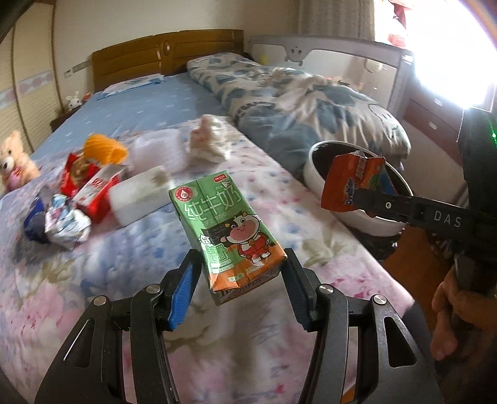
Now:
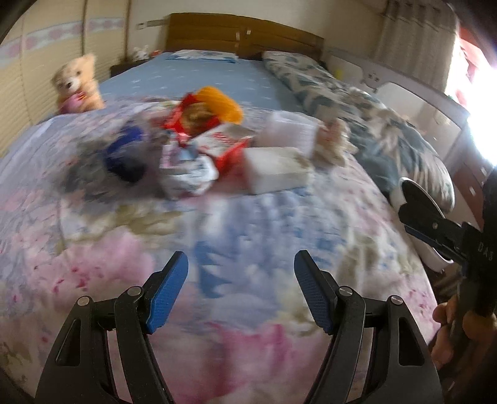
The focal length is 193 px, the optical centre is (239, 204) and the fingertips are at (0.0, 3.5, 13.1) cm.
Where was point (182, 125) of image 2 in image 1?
[73, 182]
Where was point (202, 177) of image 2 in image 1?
[76, 227]
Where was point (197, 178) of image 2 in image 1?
[72, 230]
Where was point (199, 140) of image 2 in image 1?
[80, 193]
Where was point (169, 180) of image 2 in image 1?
[55, 238]
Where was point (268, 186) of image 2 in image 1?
[130, 216]
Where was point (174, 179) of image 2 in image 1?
[57, 236]
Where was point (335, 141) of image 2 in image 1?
[209, 138]
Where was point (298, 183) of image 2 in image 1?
[160, 202]
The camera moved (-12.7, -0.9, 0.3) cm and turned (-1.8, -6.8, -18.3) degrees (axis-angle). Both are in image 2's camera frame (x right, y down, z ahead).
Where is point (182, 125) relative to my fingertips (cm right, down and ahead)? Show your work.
Match in image 1: (73, 182)
Lens distortion: too large to triangulate
Estimated depth ≈ 22.8 cm
Right of the camera ≈ -7.5 cm
Down from the camera ≈ -10.3 cm
From the fingertips = (right, down, depth) - fingertips = (-7.5, -10.3, 22.8) - (0.0, 3.5, 13.1) = (-7.5, -13.8, 9.7) cm
If I closed now, would that point be between the fingertips? no
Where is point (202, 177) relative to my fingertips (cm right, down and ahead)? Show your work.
Match in image 1: (76, 227)
Lens distortion: too large to triangulate
Estimated depth ≈ 17.5 cm
Right of the camera ≈ -3.5 cm
Down from the camera ≈ -2.5 cm
From the fingertips = (right, down, depth) - fingertips = (-3.5, -2.5, 17.5) - (0.0, 3.5, 13.1) = (-3.5, -6.0, 4.4) cm
If I closed now, would that point be between the fingertips? no
